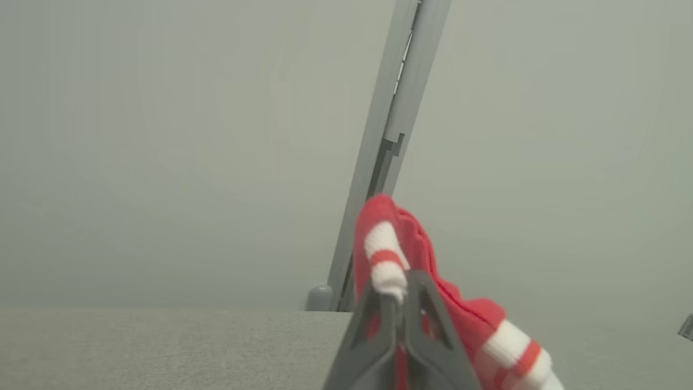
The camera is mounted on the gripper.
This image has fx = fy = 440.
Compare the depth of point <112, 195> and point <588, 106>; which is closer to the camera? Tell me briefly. Point <112, 195> is closer.
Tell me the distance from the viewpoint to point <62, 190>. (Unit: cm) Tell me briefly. About 55.6 centimetres.
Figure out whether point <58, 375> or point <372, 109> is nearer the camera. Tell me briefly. Pretty sure it's point <58, 375>.
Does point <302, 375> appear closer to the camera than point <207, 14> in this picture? Yep
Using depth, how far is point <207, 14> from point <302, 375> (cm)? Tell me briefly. They're about 42.5 centimetres apart.
